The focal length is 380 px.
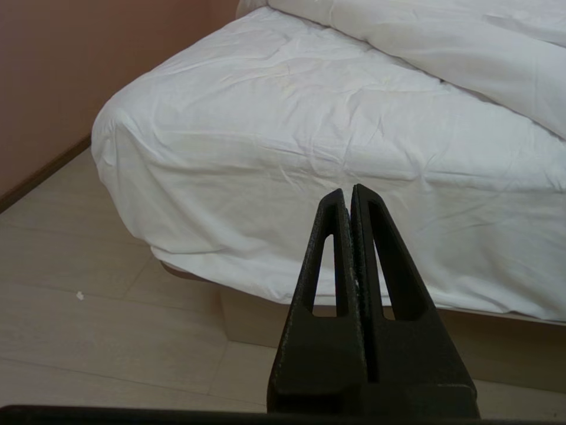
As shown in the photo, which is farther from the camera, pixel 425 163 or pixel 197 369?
pixel 197 369

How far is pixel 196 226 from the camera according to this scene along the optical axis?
61.5cm

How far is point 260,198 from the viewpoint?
564 millimetres

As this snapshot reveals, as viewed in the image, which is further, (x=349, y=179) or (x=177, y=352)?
(x=177, y=352)

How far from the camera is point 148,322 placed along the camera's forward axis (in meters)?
0.936

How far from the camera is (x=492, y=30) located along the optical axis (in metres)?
0.607

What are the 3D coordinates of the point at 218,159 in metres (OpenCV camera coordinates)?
(-0.089, -0.074, 0.548)

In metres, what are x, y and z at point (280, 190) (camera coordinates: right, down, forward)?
(-0.002, -0.030, 0.547)

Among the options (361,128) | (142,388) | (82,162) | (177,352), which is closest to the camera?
(361,128)

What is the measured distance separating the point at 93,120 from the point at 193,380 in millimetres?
1262

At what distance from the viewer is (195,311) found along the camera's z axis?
951 millimetres

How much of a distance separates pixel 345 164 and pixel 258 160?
0.393 ft

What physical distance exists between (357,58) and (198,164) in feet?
1.260

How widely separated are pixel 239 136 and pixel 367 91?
0.709 ft

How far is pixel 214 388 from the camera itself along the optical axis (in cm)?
80.0

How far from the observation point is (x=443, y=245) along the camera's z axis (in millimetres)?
526

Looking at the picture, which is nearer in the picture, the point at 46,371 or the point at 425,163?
the point at 425,163

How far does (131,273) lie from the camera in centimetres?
106.1

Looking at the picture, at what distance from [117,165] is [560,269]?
651mm

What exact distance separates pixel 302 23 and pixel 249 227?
1.985 ft

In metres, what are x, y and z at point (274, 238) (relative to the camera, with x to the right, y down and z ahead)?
(-0.012, 0.039, 0.597)

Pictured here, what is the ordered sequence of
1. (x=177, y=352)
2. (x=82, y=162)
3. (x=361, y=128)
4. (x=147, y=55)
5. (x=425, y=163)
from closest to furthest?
(x=425, y=163) → (x=361, y=128) → (x=177, y=352) → (x=82, y=162) → (x=147, y=55)

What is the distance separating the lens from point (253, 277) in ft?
2.022
